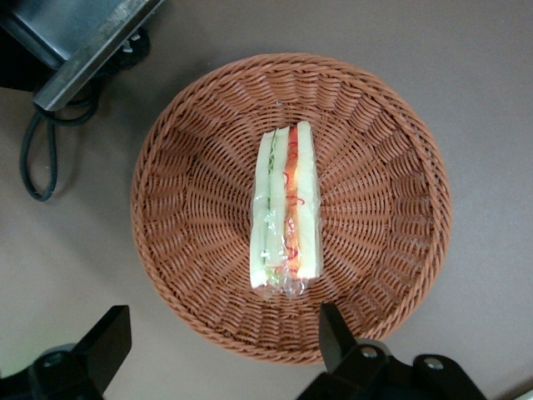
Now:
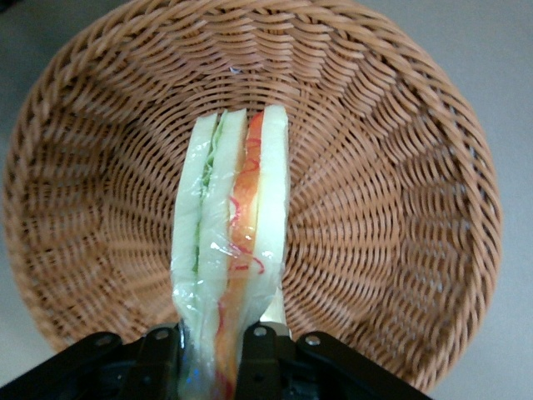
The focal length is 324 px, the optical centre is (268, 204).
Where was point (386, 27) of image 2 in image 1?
[374, 80]
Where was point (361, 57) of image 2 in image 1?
[359, 96]
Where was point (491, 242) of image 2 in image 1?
[445, 210]
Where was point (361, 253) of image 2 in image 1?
[363, 224]
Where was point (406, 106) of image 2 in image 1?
[388, 125]
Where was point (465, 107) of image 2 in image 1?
[423, 127]
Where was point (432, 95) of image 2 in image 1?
[402, 119]
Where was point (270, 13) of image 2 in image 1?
[304, 72]
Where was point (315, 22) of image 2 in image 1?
[331, 77]
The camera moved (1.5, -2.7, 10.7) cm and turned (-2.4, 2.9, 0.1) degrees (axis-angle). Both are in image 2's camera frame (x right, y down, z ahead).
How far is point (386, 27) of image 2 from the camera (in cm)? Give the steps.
In image 1: (374, 80)
Lens distortion: small
With the camera's turn undone = (374, 80) rotated by (2.4, -2.9, -0.1) degrees = (358, 66)
Shift in y = 66 - 27 = 39 px
Pixels from centre = 66 - 204 = -138 px
Depth = (focal length * move down - pixels from centre * move ahead) / shift = (324 * (-2.7) - (-138) * 10.7) / 39 = (-874.8 - (-1476.6)) / 39 = 601.8 / 39 = 15.4 cm
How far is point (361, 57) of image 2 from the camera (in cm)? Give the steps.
In image 1: (359, 96)
Lens distortion: small
With the camera's turn undone = (359, 96) rotated by (2.4, -2.9, -0.1) degrees = (343, 82)
Shift in y = 82 - 57 = 25 px
Pixels from centre = 82 - 204 = -122 px
Depth = (focal length * move down - pixels from centre * move ahead) / shift = (324 * (-2.7) - (-122) * 10.7) / 25 = (-874.8 - (-1305.4)) / 25 = 430.6 / 25 = 17.2 cm
